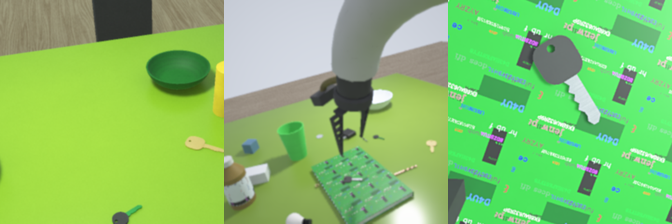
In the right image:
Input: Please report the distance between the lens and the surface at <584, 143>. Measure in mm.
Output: The surface at <584, 143> sits about 223 mm away.
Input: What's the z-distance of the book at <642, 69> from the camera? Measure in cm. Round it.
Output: 22 cm.
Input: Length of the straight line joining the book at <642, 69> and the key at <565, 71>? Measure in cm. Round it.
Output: 4 cm
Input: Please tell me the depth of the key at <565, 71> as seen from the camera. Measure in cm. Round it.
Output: Approximately 21 cm.
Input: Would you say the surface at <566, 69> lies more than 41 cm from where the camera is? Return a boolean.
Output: false
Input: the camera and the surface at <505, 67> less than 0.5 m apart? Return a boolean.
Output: true
